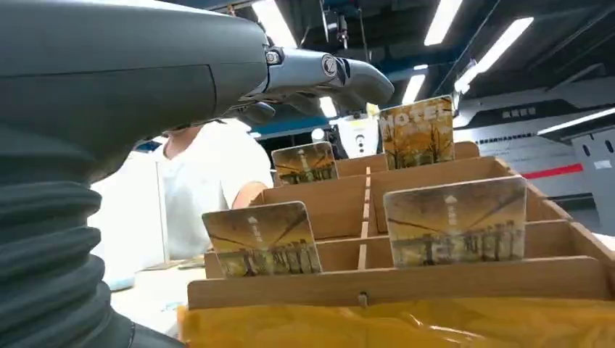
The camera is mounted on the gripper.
Q: Checking: how far is pixel x=325, y=254 from my camera right now?
A: Around 170 mm.
Q: Could you figure out which of pixel x=437, y=125 and pixel x=420, y=278 is farther away?
A: Pixel x=437, y=125.
Q: Quick check: how far is pixel x=437, y=125 from pixel x=325, y=254?
A: Around 141 mm.
Q: how far away is pixel x=451, y=325 from the camera in this shot
A: Around 122 mm.
Q: Please tell me the depth of pixel x=321, y=162 as seen from the camera.
A: Around 273 mm.
Q: Give me the range from the camera to pixel x=426, y=280.
A: Around 131 mm.
Q: Is pixel x=376, y=181 at less than 160 mm from the camera? Answer yes or no.
A: No.
Q: How distant is pixel x=451, y=325 from pixel x=321, y=162?
A: Around 173 mm.
